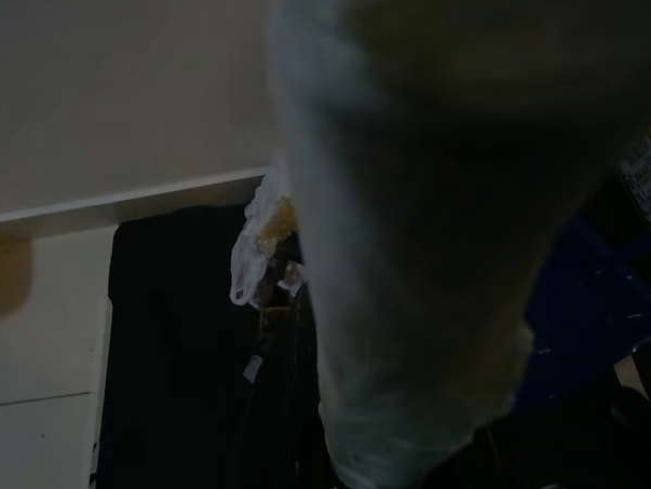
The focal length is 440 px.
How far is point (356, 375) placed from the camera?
58 mm

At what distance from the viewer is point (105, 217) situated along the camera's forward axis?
84.7 centimetres

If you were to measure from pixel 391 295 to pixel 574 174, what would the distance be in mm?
23

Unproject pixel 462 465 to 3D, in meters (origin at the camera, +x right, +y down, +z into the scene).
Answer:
(0.021, 0.034, 0.067)

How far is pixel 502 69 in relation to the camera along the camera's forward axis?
0.041 m

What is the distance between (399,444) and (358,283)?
27 mm

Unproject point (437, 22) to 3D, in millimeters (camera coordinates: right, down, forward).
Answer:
(11, -21, 42)

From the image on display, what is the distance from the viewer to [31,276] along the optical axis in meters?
0.857

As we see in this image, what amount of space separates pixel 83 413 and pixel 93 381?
5.4cm

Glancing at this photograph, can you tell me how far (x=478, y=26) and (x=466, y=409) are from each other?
48 mm

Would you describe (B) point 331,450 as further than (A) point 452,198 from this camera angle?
Yes

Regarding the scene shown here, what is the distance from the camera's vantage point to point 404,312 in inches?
2.01

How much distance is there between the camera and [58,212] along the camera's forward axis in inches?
32.12

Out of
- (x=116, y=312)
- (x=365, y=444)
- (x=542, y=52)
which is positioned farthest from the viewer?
(x=116, y=312)

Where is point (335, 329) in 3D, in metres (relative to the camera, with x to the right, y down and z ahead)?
(0.001, 0.011, 0.058)

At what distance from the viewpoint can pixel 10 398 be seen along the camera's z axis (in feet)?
2.549

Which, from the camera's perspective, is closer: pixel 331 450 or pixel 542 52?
pixel 542 52

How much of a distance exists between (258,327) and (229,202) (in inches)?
9.90

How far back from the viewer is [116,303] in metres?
0.806

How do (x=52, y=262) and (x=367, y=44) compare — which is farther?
(x=52, y=262)

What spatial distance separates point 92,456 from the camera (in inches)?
28.19

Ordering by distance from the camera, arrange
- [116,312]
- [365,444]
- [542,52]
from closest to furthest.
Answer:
[542,52], [365,444], [116,312]

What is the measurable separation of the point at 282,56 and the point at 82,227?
37.53 inches
